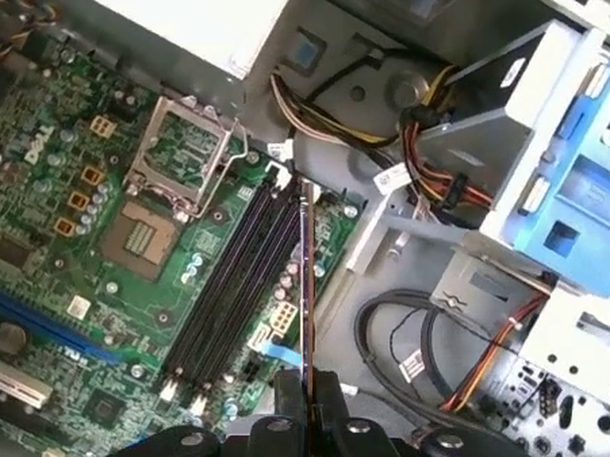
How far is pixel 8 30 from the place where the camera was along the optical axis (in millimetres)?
276

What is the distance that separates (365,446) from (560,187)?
143 mm

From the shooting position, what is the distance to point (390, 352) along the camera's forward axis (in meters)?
0.37

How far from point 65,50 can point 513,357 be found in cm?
36.1

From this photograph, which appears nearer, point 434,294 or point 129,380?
point 434,294

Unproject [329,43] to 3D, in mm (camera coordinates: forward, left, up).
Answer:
(350, -16, 121)

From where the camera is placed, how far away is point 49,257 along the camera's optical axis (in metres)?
0.33

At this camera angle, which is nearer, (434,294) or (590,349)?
(590,349)

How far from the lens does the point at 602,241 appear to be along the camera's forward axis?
203 millimetres

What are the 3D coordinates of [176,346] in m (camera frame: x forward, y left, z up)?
(0.336, 0.082, -0.075)

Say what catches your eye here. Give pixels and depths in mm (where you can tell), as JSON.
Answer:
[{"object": "blue drive cage", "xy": [587, 191], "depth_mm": 207}, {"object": "ram", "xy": [306, 277]}]

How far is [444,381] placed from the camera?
1.103ft

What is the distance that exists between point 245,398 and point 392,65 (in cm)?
24.0

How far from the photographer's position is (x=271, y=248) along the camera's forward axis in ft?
1.11

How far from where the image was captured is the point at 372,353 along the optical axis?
0.37 meters

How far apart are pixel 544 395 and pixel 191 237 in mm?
242

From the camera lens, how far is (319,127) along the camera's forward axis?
13.51 inches

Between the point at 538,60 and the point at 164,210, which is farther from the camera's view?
the point at 164,210
